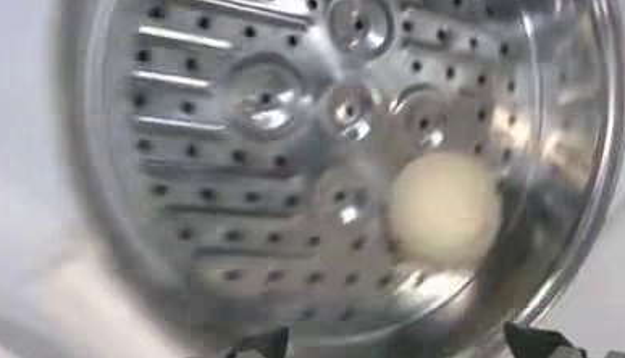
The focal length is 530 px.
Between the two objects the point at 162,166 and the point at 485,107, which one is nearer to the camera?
the point at 162,166

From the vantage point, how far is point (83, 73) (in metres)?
0.265

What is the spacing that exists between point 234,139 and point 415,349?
154mm

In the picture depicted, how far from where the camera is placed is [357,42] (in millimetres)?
318

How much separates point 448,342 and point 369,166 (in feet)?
0.373

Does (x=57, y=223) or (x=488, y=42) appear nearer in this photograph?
(x=488, y=42)

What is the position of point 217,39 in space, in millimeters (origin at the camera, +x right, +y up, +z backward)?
(-50, 75, -300)

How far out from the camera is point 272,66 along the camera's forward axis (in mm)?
308

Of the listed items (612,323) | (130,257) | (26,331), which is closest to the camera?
(130,257)

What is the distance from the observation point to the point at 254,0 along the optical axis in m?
0.305

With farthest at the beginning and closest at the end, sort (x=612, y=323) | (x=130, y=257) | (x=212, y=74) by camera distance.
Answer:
(x=612, y=323) → (x=212, y=74) → (x=130, y=257)

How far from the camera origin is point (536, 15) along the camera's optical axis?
31.6 centimetres

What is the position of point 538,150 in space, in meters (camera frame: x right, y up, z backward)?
(0.143, 0.018, -0.324)

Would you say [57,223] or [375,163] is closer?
[375,163]

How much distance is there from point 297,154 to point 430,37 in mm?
109

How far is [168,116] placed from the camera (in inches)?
11.64

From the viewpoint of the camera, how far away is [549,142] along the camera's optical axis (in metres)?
0.319

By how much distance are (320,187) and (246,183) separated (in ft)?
0.143

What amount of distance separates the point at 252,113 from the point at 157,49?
0.190ft

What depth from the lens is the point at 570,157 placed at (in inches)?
11.99

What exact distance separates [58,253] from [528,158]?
13.58 inches

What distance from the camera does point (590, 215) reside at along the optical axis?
28.2 cm

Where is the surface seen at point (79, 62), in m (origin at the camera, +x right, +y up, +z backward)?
(-0.107, 0.054, -0.265)
